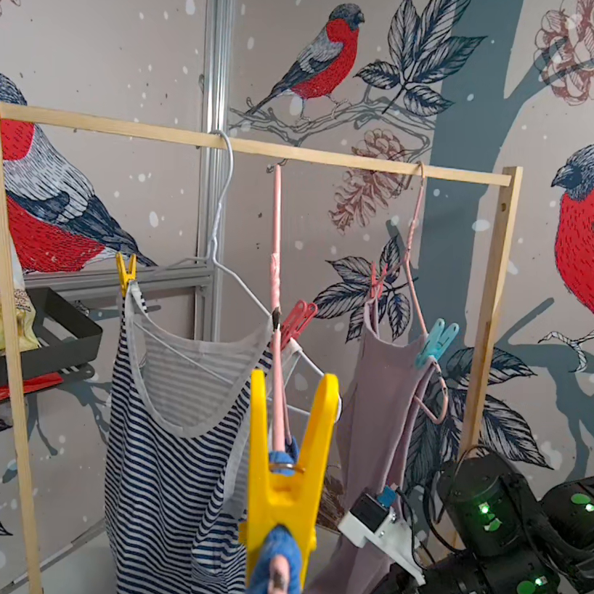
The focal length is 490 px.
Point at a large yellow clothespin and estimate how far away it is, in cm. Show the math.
Position in the image: (269, 502)
Edge pixels: (248, 475), (323, 480)
Size in pixels = sqrt((323 - 248)^2 + (480 - 475)^2) = 75 px
Real size ≈ 1.7 cm
Depth = focal length * real size / size in pixels = 490 * 1.7 / 75 = 11.1 cm
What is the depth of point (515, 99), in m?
0.709
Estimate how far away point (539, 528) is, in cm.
41.1
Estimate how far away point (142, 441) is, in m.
0.635
